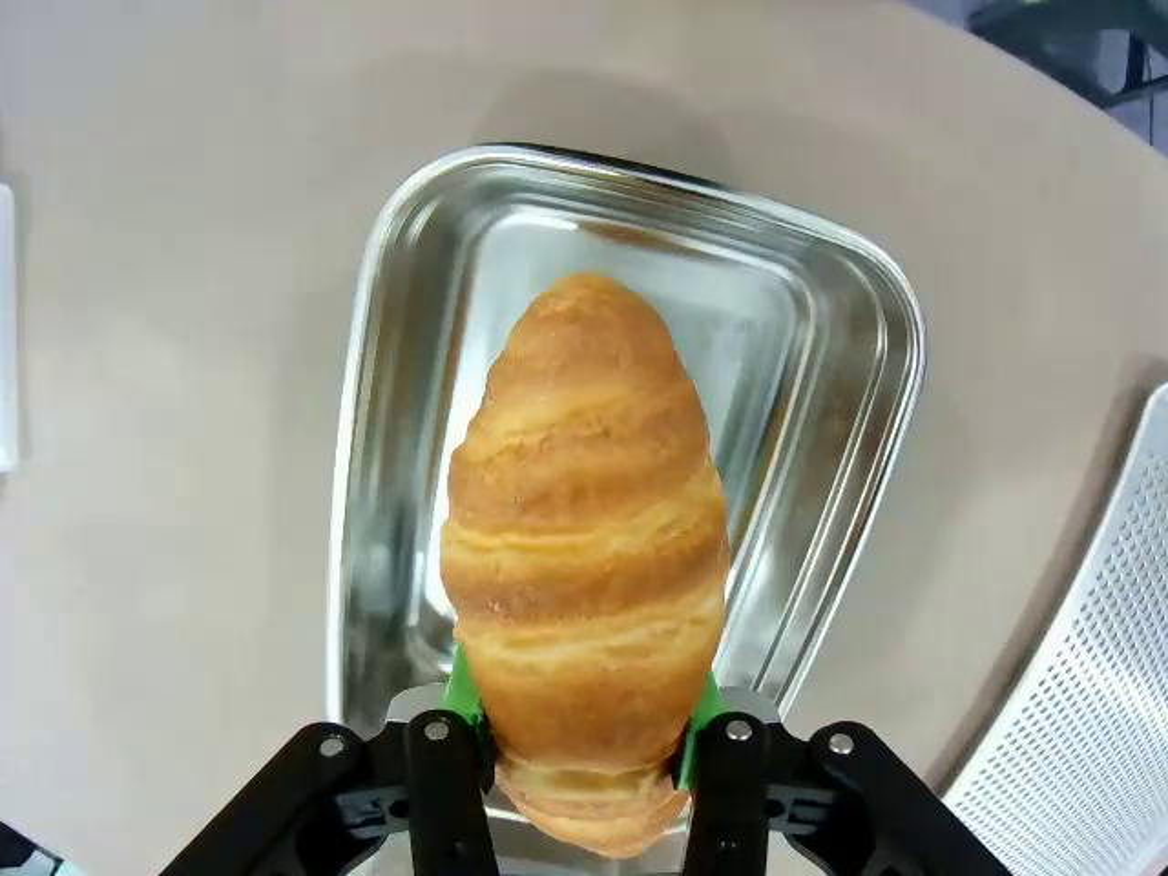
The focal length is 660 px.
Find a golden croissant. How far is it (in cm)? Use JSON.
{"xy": [584, 530], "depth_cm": 10.2}
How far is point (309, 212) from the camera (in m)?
0.181
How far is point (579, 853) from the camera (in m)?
0.231
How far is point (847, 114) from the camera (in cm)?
16.7
